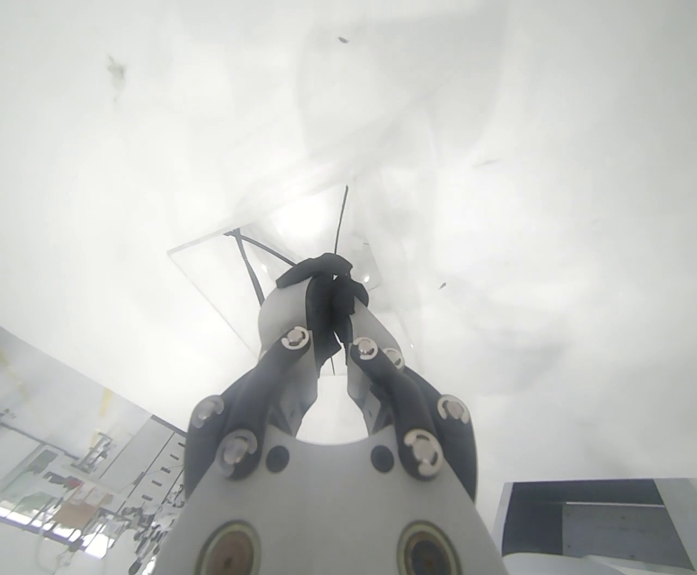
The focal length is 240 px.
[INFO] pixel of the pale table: <164, 136>
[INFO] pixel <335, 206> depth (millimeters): 123
